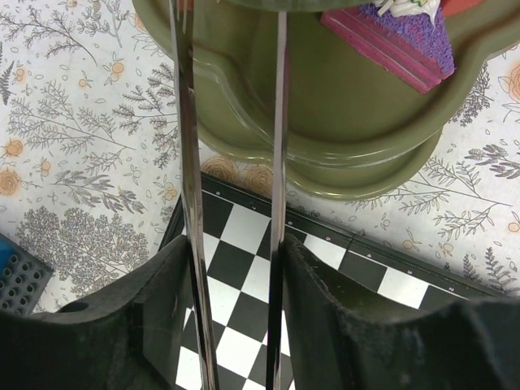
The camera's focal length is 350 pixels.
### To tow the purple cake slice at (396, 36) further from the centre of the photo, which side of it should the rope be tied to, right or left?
right

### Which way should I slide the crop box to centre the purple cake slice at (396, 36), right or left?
right

